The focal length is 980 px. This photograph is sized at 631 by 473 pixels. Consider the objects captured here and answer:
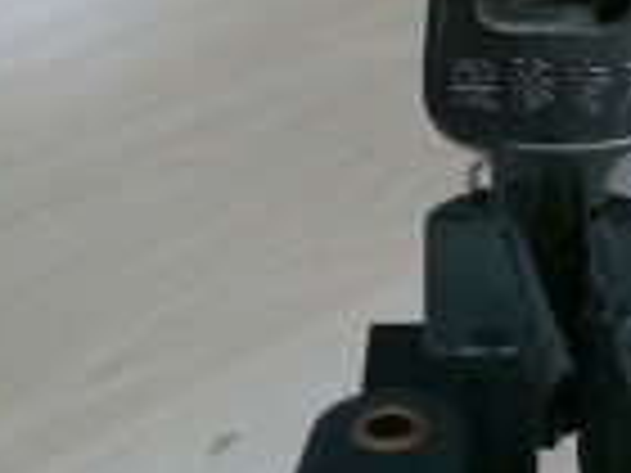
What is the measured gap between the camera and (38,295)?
303 millimetres

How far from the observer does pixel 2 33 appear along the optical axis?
343mm

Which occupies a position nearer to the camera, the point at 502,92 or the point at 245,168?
the point at 502,92

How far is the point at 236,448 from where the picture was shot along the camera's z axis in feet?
0.916

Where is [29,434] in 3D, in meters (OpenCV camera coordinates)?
(-0.077, 0.054, 0.286)

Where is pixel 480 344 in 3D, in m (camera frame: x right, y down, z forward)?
(0.014, 0.009, 0.080)

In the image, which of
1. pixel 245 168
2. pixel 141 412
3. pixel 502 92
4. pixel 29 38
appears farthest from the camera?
pixel 29 38

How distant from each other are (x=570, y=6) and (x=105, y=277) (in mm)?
219

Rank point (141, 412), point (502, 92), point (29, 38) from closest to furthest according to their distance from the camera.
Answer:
point (502, 92), point (141, 412), point (29, 38)

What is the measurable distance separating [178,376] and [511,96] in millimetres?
196

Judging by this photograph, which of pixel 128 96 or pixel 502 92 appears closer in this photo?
pixel 502 92

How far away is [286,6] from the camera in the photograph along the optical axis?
0.341 meters

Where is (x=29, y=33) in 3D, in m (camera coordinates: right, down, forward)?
(-0.094, -0.068, 0.343)

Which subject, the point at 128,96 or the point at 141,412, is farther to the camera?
the point at 128,96

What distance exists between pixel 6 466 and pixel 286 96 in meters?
0.138

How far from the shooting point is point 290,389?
0.285m

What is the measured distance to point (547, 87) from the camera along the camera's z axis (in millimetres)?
109

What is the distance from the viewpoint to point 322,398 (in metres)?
0.283

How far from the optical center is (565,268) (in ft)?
0.384

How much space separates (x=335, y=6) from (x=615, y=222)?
0.810 feet

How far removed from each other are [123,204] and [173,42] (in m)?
0.062

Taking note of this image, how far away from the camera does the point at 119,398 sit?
288 millimetres

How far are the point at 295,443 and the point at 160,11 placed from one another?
0.515ft
